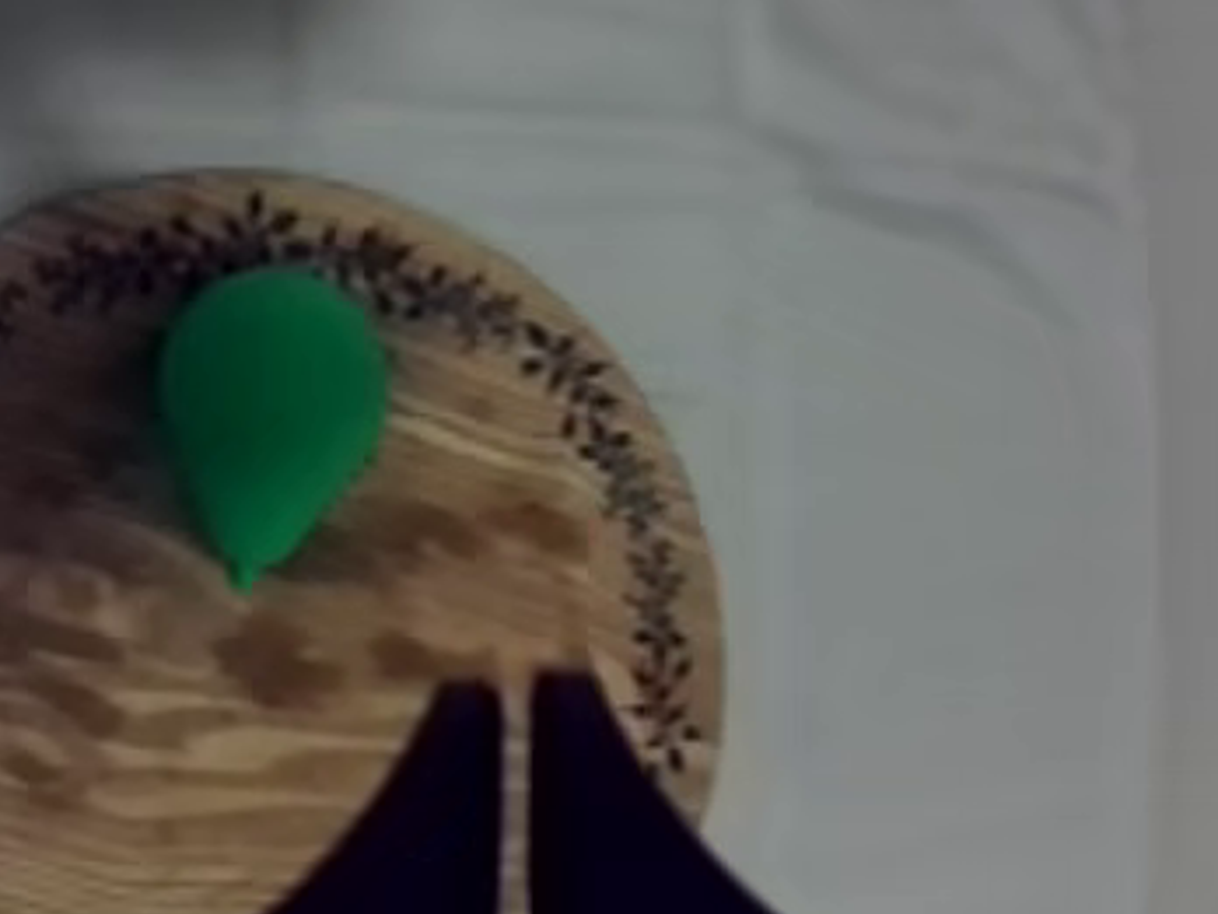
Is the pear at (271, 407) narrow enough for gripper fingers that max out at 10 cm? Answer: yes
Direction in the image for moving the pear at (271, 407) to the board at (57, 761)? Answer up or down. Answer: down
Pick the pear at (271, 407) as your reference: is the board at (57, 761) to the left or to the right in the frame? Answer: left
